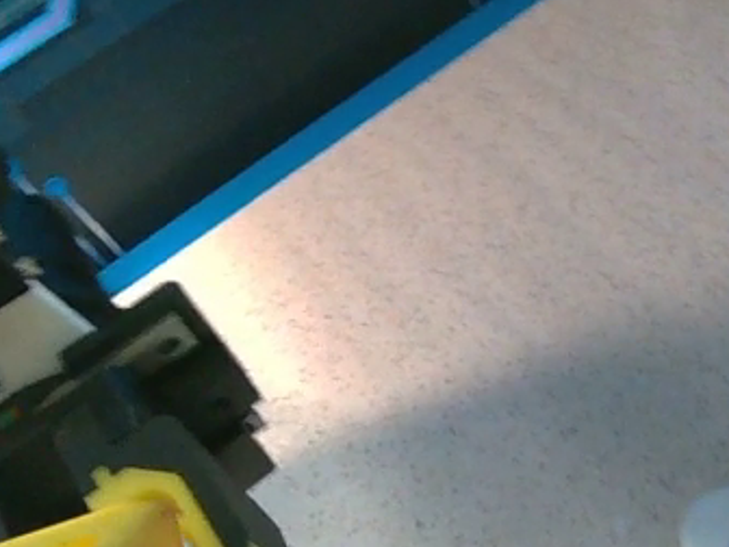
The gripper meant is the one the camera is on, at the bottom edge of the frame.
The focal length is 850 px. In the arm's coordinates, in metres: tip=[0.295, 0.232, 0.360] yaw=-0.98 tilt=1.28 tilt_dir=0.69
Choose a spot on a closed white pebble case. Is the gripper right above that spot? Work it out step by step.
Closed white pebble case: pixel (710, 535)
Where the gripper would land: below the image
Offset right in the image ≈ 0.015 m
Offset up in the image ≈ 0.150 m
Image right, in the arm's axes = (cos(yaw), sin(yaw)) = (cos(-0.98), sin(-0.98)) = (0.557, -0.830)
Image up, in the arm's axes = (-sin(yaw), cos(yaw)) = (0.830, 0.557)
Move = offset right · image right + offset up · image up = 0.015 · (0.557, -0.830) + 0.150 · (0.830, 0.557) = (0.133, 0.071) m
Goal = tip + move = (0.295, 0.232) + (0.133, 0.071) = (0.428, 0.303) m
Distance to move = √(0.133² + 0.071²) = 0.151 m
Lined up (within 0.02 m)? 0.151 ≥ 0.02, so no
